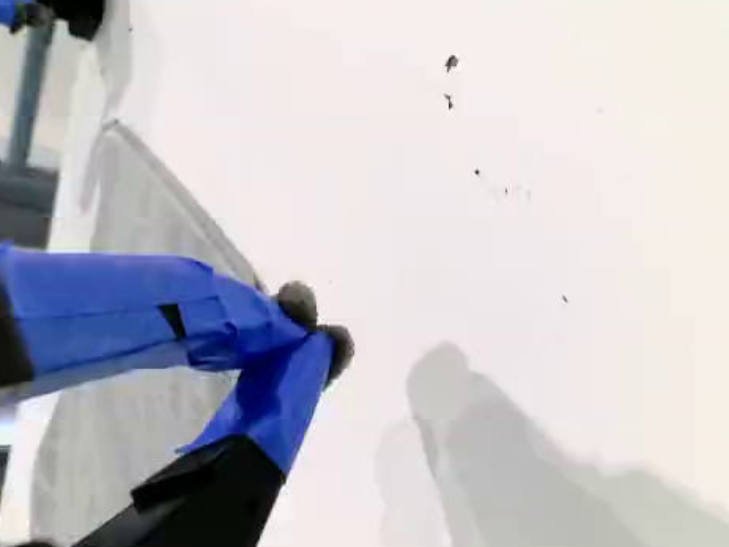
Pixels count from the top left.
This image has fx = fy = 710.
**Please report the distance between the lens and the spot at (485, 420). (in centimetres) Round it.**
13

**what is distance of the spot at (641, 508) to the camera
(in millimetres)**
101

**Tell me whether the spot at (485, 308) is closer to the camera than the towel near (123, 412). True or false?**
True.

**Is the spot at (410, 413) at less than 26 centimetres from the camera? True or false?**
True.

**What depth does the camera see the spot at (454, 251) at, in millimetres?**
143

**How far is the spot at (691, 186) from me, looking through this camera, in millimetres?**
101

